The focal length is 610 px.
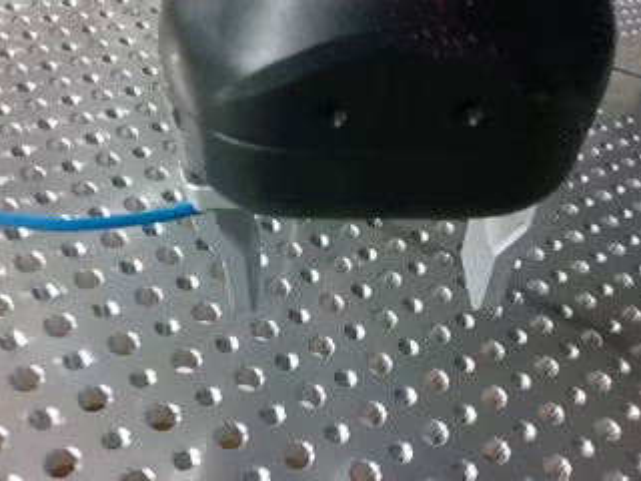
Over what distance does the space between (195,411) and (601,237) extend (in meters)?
0.201

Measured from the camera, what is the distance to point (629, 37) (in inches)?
18.61

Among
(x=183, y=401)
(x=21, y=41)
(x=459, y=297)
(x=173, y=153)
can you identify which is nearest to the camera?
(x=183, y=401)

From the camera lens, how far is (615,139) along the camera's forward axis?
35.0 centimetres

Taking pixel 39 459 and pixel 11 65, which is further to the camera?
pixel 11 65

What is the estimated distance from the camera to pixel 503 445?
191 millimetres

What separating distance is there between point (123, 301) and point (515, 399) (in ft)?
0.440

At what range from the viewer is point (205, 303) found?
0.669 feet

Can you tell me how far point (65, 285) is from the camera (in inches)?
7.74

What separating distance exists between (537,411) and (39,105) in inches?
9.07

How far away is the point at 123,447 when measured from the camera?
164 mm

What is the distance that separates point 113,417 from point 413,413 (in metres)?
0.090

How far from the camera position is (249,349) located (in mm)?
195

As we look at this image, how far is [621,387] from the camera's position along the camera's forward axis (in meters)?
0.219

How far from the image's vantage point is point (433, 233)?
25.6 cm

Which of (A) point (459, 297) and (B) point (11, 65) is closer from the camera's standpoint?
(A) point (459, 297)

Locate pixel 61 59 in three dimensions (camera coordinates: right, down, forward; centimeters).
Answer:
(-12.0, -8.4, 28.4)

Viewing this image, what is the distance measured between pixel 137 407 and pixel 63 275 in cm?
5.5

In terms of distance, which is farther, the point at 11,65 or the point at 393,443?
the point at 11,65

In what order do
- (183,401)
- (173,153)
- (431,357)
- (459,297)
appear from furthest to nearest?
(173,153) > (459,297) > (431,357) > (183,401)

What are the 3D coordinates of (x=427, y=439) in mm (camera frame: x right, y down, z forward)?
(33, 61, 186)

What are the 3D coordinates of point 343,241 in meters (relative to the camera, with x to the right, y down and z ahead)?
(0.009, 0.000, 0.241)

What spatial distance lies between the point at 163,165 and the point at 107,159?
22mm
